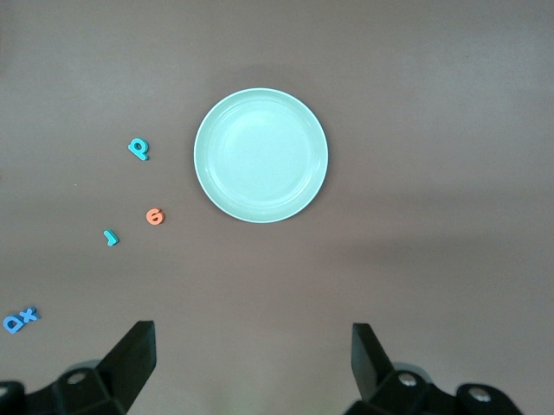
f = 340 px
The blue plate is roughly 0.197 m across.
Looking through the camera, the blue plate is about 0.511 m away.
